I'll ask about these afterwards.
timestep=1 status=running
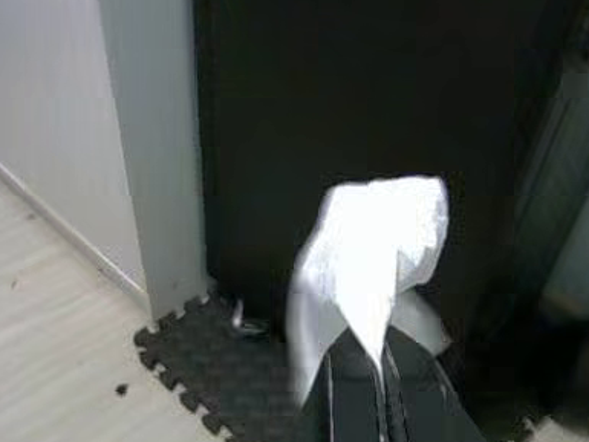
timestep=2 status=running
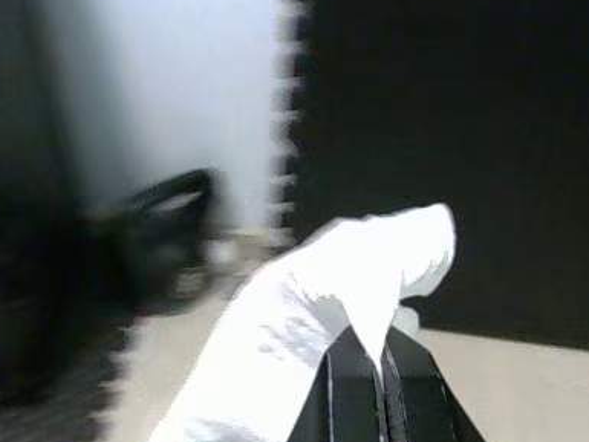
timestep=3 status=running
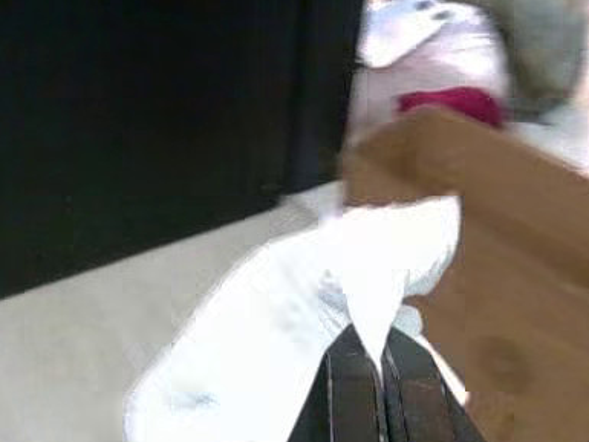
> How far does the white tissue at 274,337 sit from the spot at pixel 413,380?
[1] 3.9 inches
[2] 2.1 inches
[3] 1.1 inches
[2] 2.1 inches
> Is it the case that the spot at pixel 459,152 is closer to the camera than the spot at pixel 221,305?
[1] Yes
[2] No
[2] No
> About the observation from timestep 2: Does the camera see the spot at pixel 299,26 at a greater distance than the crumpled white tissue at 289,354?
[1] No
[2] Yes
[2] Yes
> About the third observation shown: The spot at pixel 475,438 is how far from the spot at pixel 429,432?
0.3 inches
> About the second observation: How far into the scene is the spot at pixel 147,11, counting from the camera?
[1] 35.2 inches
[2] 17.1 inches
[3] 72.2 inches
[1] 35.2 inches
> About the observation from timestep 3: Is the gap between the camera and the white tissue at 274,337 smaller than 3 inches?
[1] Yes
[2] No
[2] No
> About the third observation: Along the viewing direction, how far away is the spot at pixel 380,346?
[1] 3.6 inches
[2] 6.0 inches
[1] 3.6 inches
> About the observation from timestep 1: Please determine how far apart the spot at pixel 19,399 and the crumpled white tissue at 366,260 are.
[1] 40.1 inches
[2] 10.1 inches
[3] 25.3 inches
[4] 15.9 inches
[1] 40.1 inches
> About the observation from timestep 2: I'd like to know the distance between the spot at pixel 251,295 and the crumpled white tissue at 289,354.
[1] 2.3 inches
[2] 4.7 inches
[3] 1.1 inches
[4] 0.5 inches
[4] 0.5 inches
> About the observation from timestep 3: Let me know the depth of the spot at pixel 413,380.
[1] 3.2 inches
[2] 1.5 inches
[1] 3.2 inches
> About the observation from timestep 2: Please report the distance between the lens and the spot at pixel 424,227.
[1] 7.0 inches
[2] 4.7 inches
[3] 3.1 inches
[2] 4.7 inches
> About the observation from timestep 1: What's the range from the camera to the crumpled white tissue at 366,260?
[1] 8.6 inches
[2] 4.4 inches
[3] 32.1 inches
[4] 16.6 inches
[2] 4.4 inches
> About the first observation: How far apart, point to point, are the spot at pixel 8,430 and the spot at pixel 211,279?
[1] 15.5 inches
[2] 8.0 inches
[1] 15.5 inches
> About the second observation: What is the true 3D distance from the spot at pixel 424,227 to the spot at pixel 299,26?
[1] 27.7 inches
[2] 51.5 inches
[1] 27.7 inches
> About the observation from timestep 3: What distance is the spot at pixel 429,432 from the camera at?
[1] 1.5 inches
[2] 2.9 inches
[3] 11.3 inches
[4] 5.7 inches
[2] 2.9 inches
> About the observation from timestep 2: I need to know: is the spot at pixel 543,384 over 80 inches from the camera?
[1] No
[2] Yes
[1] No
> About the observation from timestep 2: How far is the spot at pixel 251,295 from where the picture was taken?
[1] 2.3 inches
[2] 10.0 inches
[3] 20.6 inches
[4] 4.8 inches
[4] 4.8 inches
